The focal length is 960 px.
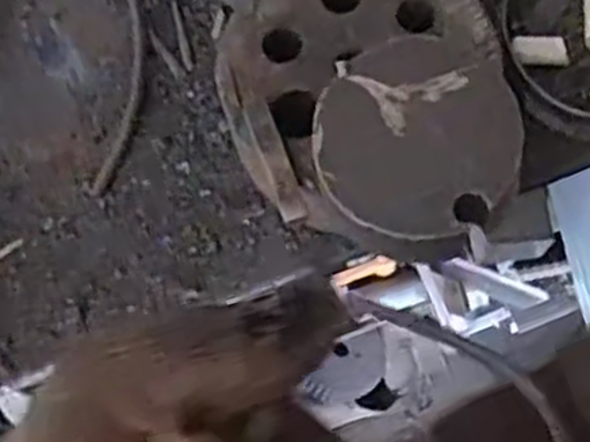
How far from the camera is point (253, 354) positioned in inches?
7.05

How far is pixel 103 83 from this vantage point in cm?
42.4

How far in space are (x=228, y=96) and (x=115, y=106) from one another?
0.072 m

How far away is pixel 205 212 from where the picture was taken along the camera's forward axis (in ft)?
1.316

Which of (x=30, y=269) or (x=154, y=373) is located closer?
(x=154, y=373)

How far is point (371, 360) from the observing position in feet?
3.891

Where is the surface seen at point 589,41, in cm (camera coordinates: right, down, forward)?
(12.7, -7.8, 40.7)

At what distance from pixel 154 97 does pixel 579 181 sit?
71.7 centimetres

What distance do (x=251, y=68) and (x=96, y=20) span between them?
9.8cm

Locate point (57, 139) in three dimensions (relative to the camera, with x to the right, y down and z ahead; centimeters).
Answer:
(-10.1, -3.5, 42.0)

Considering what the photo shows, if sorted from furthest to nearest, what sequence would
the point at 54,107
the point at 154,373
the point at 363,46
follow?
the point at 54,107
the point at 363,46
the point at 154,373

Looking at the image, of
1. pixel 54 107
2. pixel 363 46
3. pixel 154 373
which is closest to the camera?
pixel 154 373

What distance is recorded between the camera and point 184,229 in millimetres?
399

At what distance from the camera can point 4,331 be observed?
1.269 feet

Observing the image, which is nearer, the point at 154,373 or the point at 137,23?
the point at 154,373

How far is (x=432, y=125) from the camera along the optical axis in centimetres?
32.2

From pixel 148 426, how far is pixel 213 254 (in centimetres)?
20.6

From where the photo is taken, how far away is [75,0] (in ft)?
1.439

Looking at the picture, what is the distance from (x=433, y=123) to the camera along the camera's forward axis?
323 millimetres

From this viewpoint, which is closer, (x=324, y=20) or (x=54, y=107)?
(x=324, y=20)

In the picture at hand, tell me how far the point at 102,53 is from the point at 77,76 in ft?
0.048

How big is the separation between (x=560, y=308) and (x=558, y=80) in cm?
73.0

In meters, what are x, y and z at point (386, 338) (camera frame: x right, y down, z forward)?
(0.115, 0.149, 1.207)
